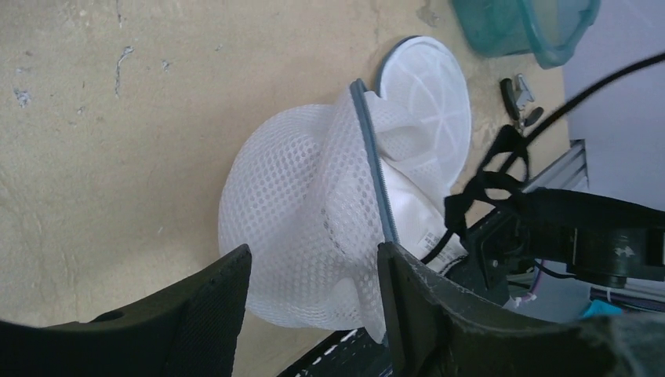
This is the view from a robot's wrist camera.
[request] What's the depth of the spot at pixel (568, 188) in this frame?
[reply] 59.1 cm
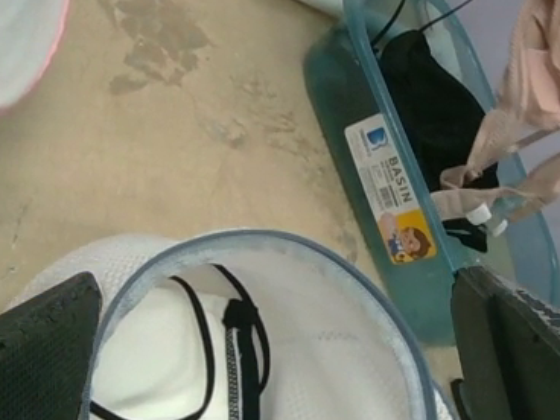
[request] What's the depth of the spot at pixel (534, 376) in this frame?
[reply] 11.3 cm
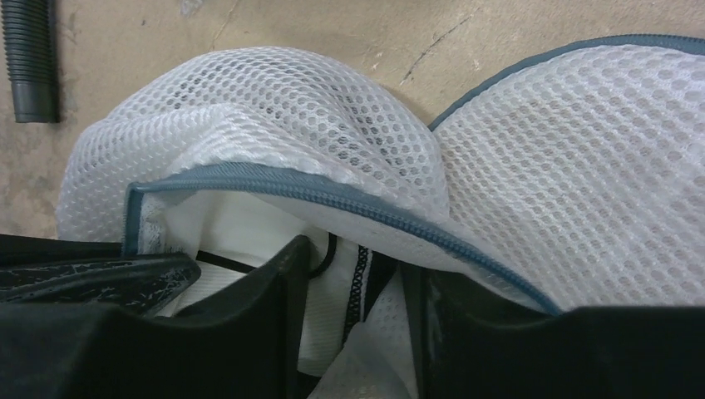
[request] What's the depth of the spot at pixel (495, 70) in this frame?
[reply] 14.0 cm
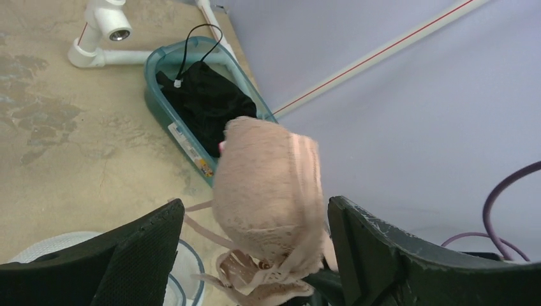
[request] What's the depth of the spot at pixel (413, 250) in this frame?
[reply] 7.9 cm
